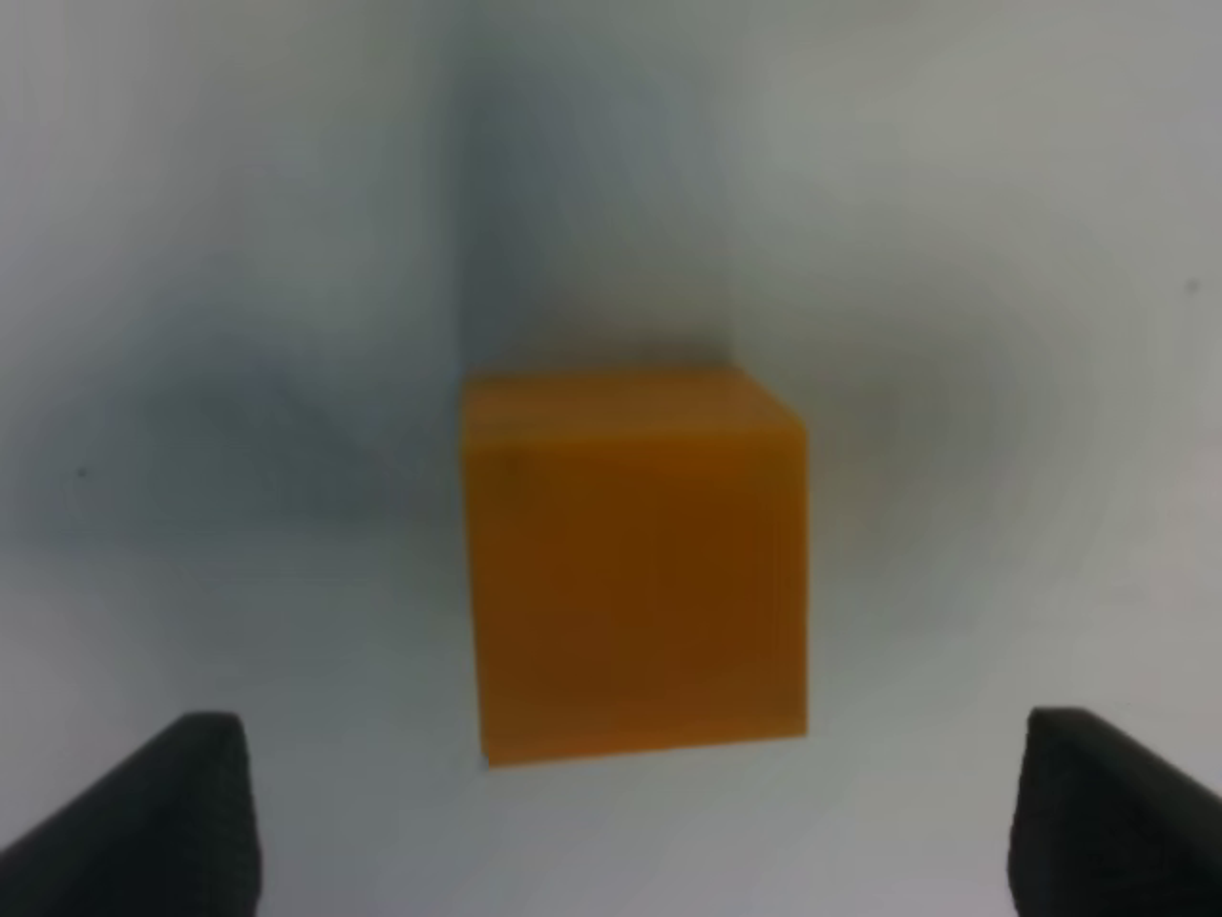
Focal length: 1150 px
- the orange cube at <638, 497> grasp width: 4.1 cm.
